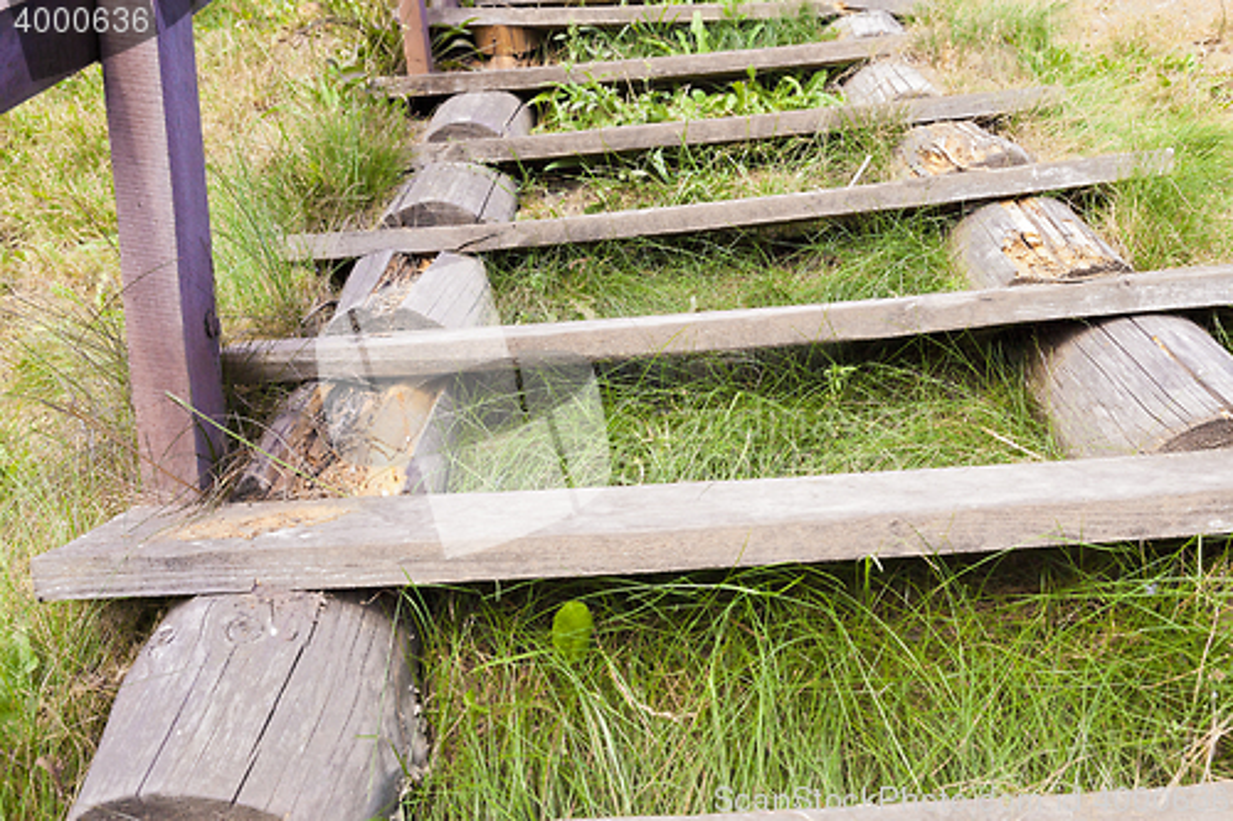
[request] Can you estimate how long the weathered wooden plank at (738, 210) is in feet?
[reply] Approximately 4.0 feet.
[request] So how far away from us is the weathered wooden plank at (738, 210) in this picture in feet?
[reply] Approximately 4.2 feet.
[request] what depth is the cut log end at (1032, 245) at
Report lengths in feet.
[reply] Approximately 3.8 feet.
